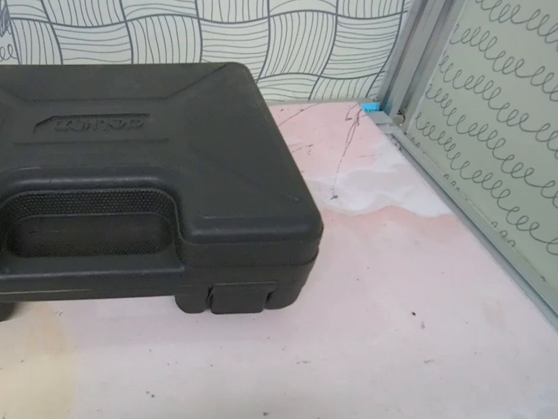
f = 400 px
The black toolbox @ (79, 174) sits 191mm from the camera.
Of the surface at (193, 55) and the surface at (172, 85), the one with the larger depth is the surface at (193, 55).
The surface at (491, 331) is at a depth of 263mm.
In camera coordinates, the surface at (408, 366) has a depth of 231mm.
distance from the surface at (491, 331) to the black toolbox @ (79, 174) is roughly 243mm
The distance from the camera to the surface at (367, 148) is 393mm.
